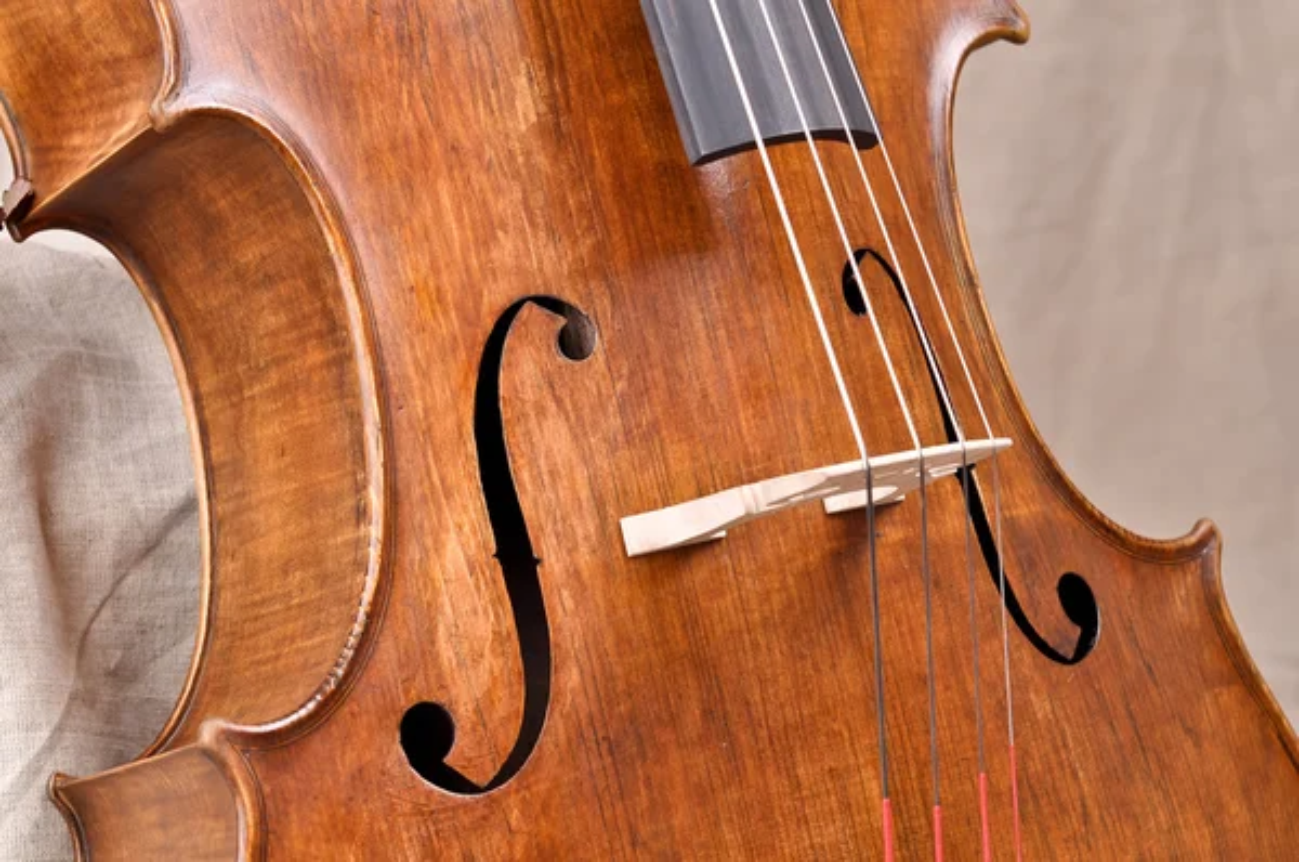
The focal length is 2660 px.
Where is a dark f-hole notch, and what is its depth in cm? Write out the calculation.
Pixel: (514, 568)
Edge pixels: (470, 793), (540, 295)
Apparent span = √((540 − 470)² + (793 − 295)²) = 503 px
True span ≈ 13.3 cm
Distance from the camera = focal length × true span ÷ apparent span = 2660 × 13.3 ÷ 503 = 70.3 cm
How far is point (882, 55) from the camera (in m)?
0.86
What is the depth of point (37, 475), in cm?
87.5
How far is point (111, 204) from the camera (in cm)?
78.3
